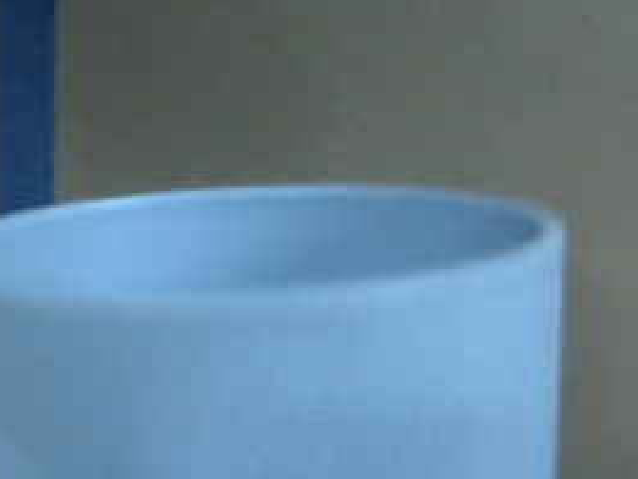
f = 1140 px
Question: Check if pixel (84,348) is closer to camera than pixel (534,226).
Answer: yep

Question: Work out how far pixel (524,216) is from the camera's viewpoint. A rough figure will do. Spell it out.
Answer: nineteen centimetres

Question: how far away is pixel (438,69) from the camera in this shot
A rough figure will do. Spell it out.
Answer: nineteen centimetres

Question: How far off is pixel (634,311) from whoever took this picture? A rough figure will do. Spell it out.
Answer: twenty centimetres

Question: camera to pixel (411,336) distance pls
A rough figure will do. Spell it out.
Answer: seventeen centimetres

